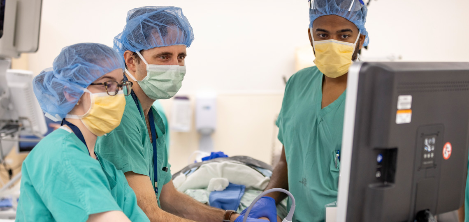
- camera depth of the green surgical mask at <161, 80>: 1.3 m
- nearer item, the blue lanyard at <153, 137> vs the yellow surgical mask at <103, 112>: The yellow surgical mask
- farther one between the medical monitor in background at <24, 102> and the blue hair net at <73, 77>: The medical monitor in background
